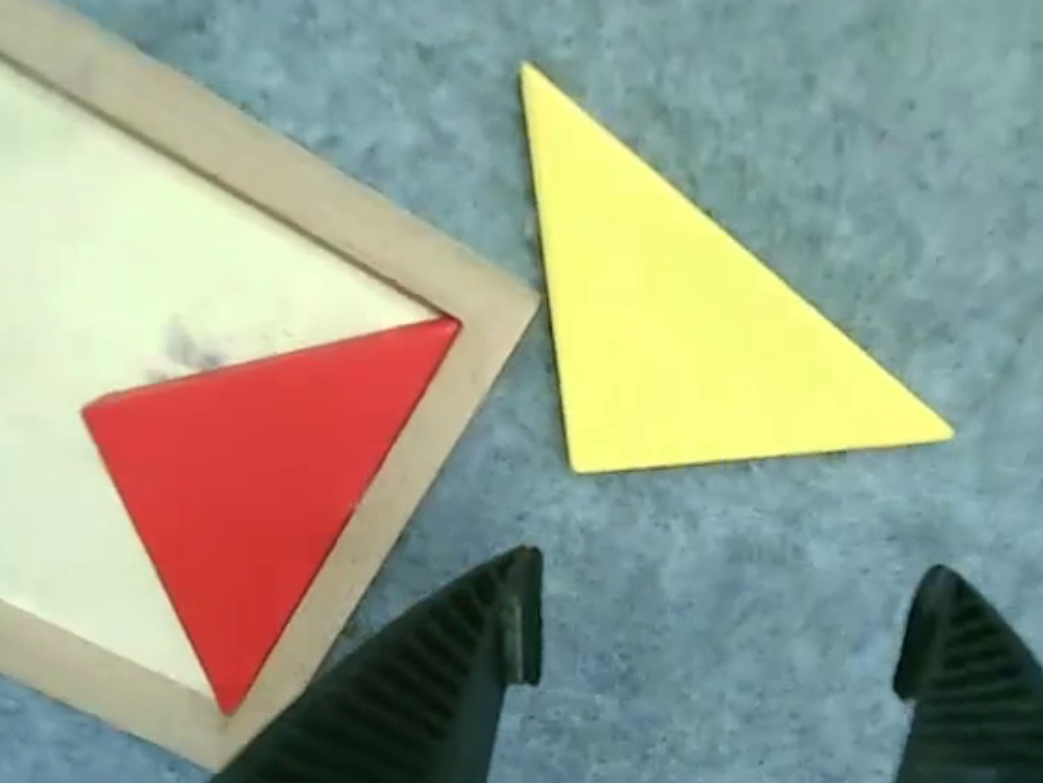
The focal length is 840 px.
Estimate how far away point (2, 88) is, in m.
0.136
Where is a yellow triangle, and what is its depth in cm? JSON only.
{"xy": [691, 358], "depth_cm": 14.8}
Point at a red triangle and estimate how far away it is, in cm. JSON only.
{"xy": [242, 465], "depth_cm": 15.1}
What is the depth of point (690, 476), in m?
0.164
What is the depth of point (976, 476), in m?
0.163
